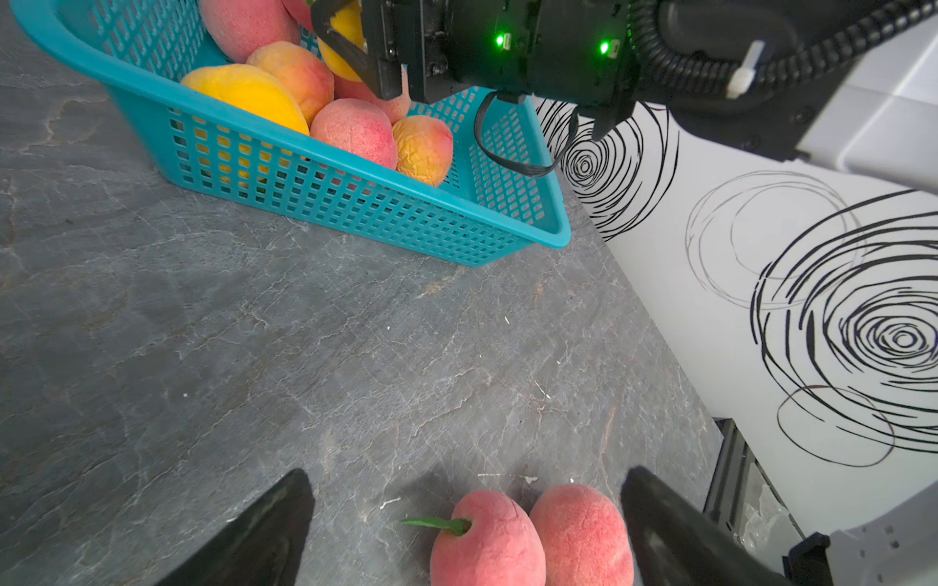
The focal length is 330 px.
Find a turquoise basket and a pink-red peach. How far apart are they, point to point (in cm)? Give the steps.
Turquoise basket: pixel (135, 43), depth ≈ 20.0 cm
Pink-red peach: pixel (496, 556), depth ≈ 18.9 cm
Gap across the image ≈ 36.0 cm
Depth gap = 20.0 - 18.9 = 1.1 cm
Total distance = sqrt(gap across the image^2 + depth gap^2) = sqrt(36.0^2 + 1.1^2) = 36.0 cm
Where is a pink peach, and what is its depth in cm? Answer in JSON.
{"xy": [245, 25], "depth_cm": 26.7}
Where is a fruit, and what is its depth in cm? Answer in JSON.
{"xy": [578, 521], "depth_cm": 23.9}
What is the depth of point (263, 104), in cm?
22.2
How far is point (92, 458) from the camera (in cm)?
16.4
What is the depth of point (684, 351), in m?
0.613
